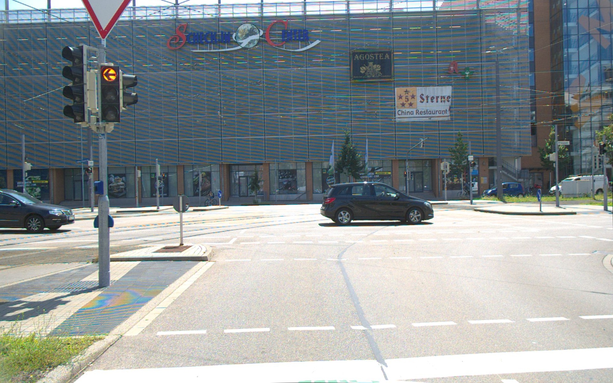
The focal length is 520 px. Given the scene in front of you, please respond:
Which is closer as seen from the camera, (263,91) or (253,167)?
(253,167)

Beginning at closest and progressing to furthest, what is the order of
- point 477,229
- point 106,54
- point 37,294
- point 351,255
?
point 37,294 < point 106,54 < point 351,255 < point 477,229

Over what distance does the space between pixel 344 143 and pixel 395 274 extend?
154 feet

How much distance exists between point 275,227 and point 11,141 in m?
58.3

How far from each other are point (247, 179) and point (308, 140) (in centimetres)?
954

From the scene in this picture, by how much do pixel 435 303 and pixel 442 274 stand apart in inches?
93.6

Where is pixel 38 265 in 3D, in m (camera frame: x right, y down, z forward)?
(-5.45, 1.46, 10.28)

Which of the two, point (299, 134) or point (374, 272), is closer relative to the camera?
point (374, 272)

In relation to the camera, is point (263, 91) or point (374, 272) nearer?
point (374, 272)

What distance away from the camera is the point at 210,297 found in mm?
7167

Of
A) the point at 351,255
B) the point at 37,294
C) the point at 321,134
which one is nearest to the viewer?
the point at 37,294

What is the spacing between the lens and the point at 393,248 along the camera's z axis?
12.4m

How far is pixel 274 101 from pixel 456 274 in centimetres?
5659

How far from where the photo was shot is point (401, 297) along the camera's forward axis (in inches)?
280

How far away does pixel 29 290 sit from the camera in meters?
7.53

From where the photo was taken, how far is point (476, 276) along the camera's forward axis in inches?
346

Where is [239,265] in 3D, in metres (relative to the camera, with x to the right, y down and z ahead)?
(-1.40, 1.41, 9.98)

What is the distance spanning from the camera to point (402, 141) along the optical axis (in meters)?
63.4

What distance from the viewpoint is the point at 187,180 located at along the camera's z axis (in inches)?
2534

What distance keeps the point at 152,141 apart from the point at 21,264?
55525mm

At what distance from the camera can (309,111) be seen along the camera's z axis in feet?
209

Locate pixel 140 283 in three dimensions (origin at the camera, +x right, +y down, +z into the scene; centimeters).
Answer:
(-269, 143, 808)

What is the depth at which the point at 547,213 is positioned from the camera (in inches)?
922
